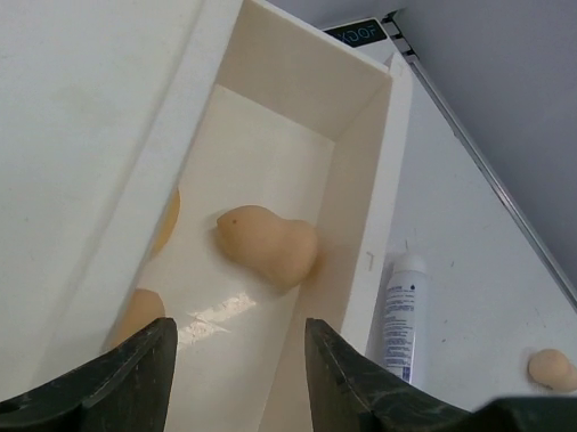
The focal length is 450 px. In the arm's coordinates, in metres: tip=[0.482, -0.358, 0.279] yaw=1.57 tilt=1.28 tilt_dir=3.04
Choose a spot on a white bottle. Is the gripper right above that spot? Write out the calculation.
White bottle: at (404, 314)
Spot straight below the gripper: (191, 373)
Gap right in the image ≈ 0.218 m
Gap up in the image ≈ 0.086 m
Image right, in the arm's axes = (cos(yaw), sin(yaw)) = (cos(1.57), sin(1.57)) = (0.001, 1.000)
Image up, in the arm's axes = (-sin(yaw), cos(yaw)) = (-1.000, 0.001)
Move = gap right × image right + gap up × image up = 0.218 × (0.001, 1.000) + 0.086 × (-1.000, 0.001) = (-0.086, 0.218) m
Goal = tip + move = (0.482, -0.358) + (-0.086, 0.218) = (0.396, -0.140) m
Distance to move = √((-0.086)² + 0.218²) = 0.234 m
Lined up (within 0.02 m)? 0.234 ≥ 0.02, so no
